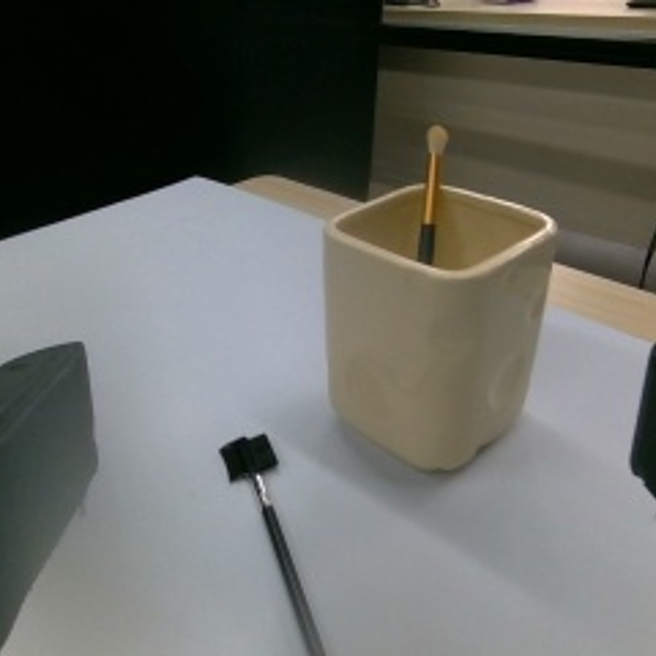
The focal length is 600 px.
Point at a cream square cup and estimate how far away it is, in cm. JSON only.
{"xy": [435, 323], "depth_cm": 23.1}
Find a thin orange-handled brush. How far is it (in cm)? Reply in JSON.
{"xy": [433, 184], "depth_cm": 29.4}
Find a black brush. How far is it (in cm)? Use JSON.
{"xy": [271, 526], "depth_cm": 25.8}
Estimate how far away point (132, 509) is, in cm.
27.3
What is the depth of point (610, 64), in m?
0.928
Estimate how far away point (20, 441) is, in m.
0.069
